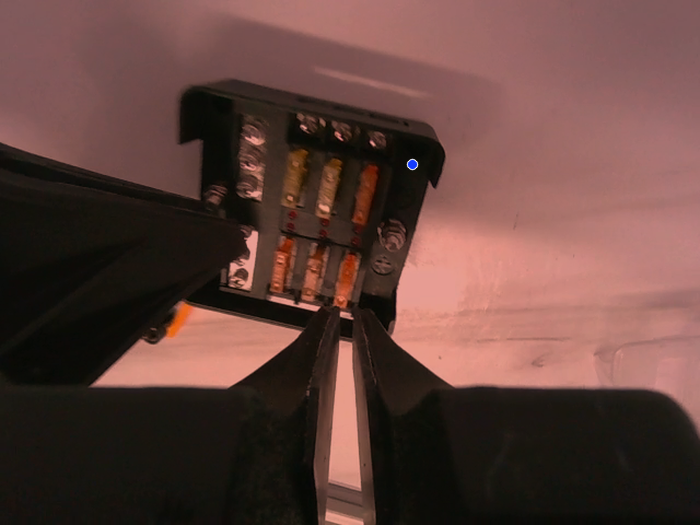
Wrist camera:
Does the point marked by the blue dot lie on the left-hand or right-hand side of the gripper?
right

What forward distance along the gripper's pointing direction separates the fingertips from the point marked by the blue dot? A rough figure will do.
0.04 m

